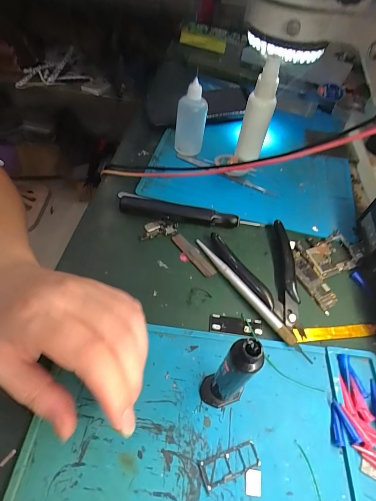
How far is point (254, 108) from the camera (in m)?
0.315
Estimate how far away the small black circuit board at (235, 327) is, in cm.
24.7
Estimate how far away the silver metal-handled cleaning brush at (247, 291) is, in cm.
26.5
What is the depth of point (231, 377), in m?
0.167
